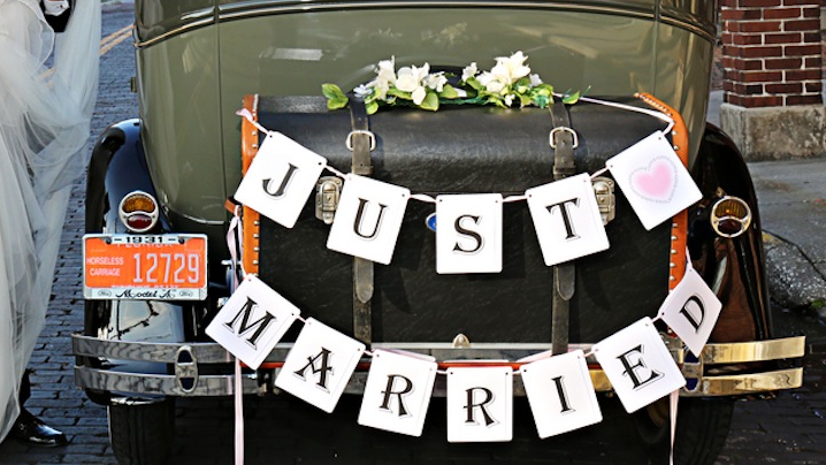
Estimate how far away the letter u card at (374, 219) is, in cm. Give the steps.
Edge pixels: (378, 180), (356, 257)
Real size ≈ 21.6 cm
Size in pixels = sqrt((378 - 356)^2 + (257 - 180)^2) = 80 px
Focal length ≈ 1380 px
Depth = focal length * real size / size in pixels = 1380 * 21.6 / 80 = 372.6 cm
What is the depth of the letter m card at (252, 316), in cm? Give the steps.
Edge pixels: (277, 292), (228, 352)
Real size ≈ 21.8 cm
Size in pixels = sqrt((277 - 228)^2 + (352 - 292)^2) = 77 px
Depth = focal length * real size / size in pixels = 1380 * 21.8 / 77 = 390.7 cm
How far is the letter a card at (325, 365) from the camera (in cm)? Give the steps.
Edge pixels: (338, 331), (302, 400)
Real size ≈ 21.8 cm
Size in pixels = sqrt((338 - 302)^2 + (400 - 331)^2) = 78 px
Depth = focal length * real size / size in pixels = 1380 * 21.8 / 78 = 385.7 cm
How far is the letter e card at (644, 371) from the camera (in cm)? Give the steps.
Edge pixels: (618, 331), (656, 401)
Real size ≈ 22.0 cm
Size in pixels = sqrt((656 - 618)^2 + (401 - 331)^2) = 80 px
Depth = focal length * real size / size in pixels = 1380 * 22.0 / 80 = 379.5 cm
